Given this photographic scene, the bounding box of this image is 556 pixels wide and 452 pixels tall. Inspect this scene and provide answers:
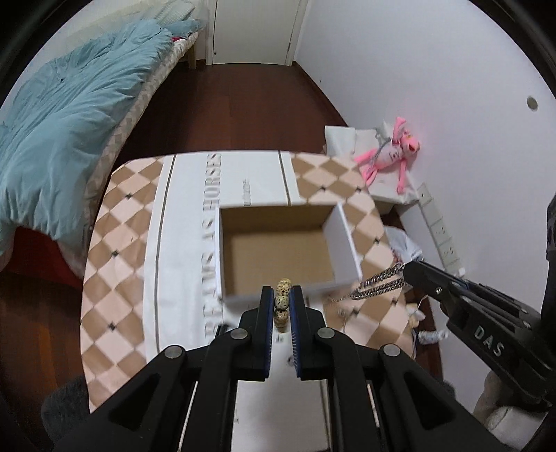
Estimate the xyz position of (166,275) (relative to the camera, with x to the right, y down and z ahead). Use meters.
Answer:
(-0.171, 0.059, 0.286)

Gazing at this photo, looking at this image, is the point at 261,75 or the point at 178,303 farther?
the point at 261,75

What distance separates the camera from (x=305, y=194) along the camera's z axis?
0.398m

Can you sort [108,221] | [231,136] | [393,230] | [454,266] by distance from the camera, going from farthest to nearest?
[231,136]
[393,230]
[454,266]
[108,221]

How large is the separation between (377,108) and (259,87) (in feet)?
3.416

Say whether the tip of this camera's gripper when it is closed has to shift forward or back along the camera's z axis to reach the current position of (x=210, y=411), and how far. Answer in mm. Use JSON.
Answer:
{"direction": "back", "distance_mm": 91}

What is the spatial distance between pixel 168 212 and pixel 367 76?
122.7 cm

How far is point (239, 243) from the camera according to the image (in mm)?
328

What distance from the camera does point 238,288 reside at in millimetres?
298

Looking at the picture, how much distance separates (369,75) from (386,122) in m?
0.320

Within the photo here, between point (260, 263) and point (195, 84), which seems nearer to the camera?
point (260, 263)

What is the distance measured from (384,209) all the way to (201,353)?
3.176 ft

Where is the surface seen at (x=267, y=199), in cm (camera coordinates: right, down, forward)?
(-2.1, -6.6, 37.8)

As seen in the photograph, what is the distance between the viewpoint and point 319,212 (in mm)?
324

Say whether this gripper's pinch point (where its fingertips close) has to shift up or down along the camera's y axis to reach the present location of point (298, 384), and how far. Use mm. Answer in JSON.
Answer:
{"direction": "down", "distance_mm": 174}

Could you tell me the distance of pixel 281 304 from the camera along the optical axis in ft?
0.406

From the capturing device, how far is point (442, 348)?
627 mm

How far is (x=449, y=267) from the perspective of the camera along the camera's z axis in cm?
63.4

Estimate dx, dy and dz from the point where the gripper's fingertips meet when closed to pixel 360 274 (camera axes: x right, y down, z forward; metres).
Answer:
(0.107, 0.016, 0.132)

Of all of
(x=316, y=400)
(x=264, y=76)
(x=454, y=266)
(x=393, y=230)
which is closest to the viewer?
(x=316, y=400)

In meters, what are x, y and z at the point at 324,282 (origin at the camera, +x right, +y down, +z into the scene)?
(0.070, 0.072, 0.324)

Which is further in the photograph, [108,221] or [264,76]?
[264,76]

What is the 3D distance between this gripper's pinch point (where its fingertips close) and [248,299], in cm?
11.1

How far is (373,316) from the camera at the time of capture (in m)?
0.310

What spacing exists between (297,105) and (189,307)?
157.2 cm

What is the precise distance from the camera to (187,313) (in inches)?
10.59

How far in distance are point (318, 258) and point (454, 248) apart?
0.661 meters
